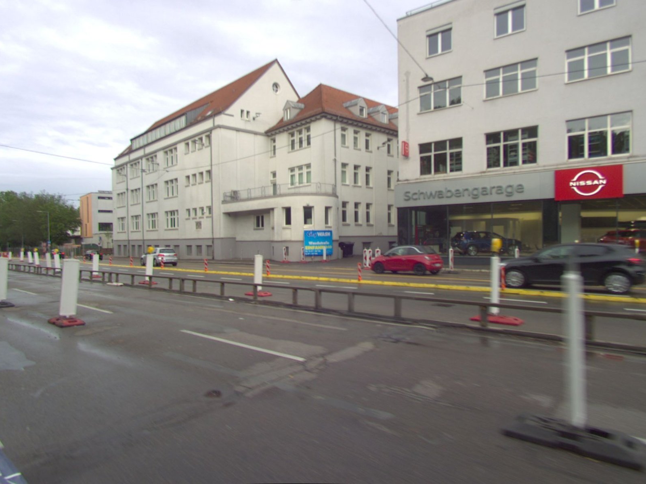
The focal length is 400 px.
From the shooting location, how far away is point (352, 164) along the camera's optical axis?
41362mm

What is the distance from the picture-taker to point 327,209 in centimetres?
3854

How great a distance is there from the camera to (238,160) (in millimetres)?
42376

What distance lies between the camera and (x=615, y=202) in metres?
22.1

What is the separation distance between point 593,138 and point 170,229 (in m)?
43.1

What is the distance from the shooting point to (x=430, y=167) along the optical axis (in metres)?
33.2

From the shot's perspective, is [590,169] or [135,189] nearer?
[590,169]

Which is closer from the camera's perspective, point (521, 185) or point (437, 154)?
point (521, 185)

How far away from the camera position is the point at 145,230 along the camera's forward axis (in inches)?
2123

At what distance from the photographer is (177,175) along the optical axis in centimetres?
4727

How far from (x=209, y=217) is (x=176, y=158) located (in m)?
10.1

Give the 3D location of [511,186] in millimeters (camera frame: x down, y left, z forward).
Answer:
(-3228, -11165, 24666)

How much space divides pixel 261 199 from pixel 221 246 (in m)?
7.67

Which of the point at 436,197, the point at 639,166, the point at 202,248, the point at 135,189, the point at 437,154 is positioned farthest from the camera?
the point at 135,189

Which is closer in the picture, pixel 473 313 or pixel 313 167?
pixel 473 313

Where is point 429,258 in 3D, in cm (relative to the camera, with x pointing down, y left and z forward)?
(74, -496, 1922)

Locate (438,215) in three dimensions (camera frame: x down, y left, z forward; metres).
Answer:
(-3.73, -16.45, 58.65)

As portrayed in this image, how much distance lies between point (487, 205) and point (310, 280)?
47.0 feet

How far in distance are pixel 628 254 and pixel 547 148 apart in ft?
46.5

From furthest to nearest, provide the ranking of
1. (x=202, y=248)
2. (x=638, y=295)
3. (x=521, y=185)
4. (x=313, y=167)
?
1. (x=202, y=248)
2. (x=313, y=167)
3. (x=521, y=185)
4. (x=638, y=295)

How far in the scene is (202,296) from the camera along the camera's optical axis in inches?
467

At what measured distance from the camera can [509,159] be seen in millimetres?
25430

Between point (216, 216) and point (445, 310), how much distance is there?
35066 millimetres
